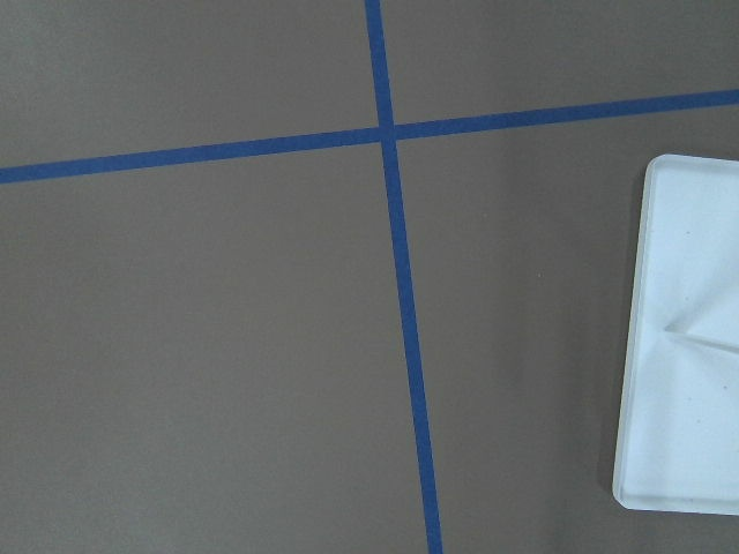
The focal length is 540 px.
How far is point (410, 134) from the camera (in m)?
0.356
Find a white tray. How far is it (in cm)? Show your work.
Location: (678, 427)
Opposite edges: (676, 156), (676, 510)
Apparent size = 510 - 156 = 354 px
Real size ≈ 24.4 cm
Distance from the camera = focal length * real size / apparent size = 540 * 24.4 / 354 = 37.2 cm
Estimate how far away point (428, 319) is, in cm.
36.2
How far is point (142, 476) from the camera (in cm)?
36.0
